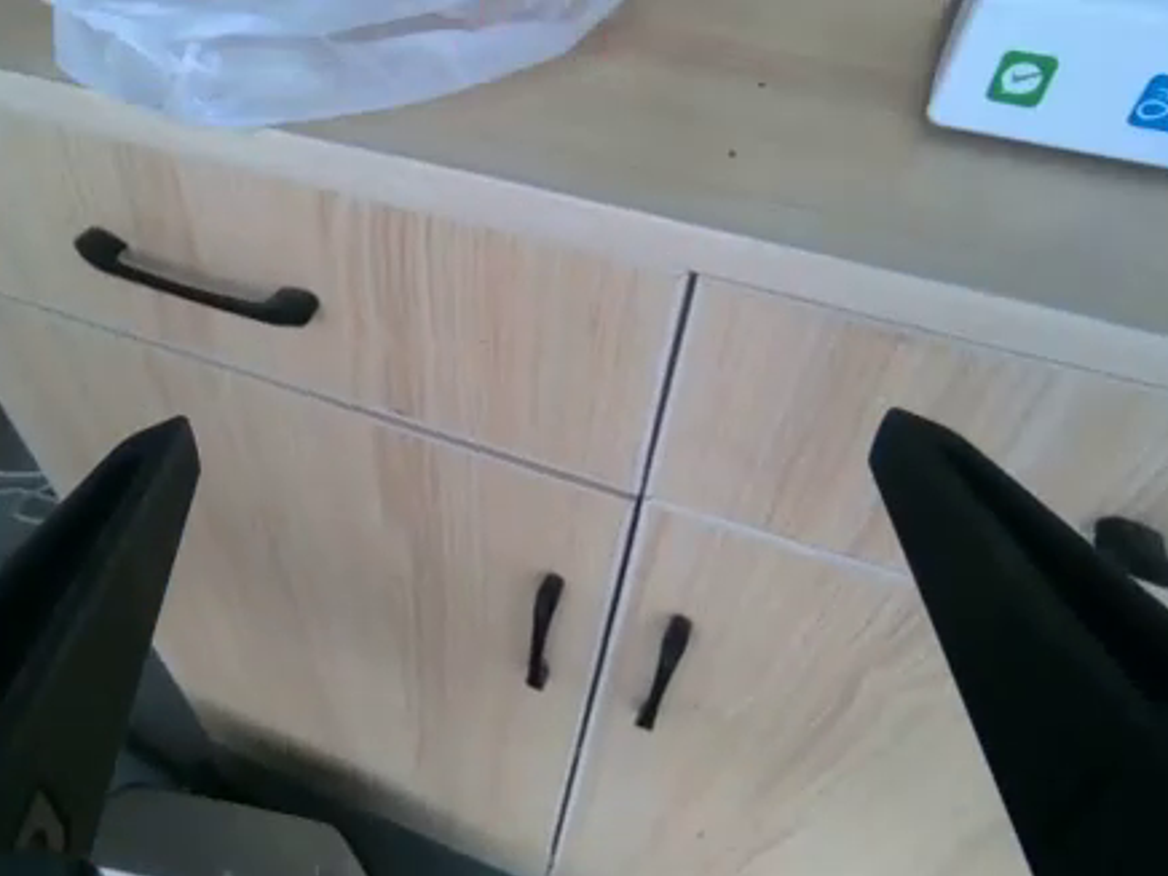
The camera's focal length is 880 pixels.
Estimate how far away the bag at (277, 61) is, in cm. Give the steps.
True size: about 18.8 cm
Edge pixels: (60, 61), (537, 61)
Size in pixels = 537 - 60 = 477 px
Depth = focal length * true size / size in pixels = 880 * 18.8 / 477 = 34.7 cm
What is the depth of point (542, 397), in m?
0.387
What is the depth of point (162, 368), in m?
0.491
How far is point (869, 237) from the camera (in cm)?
29.1
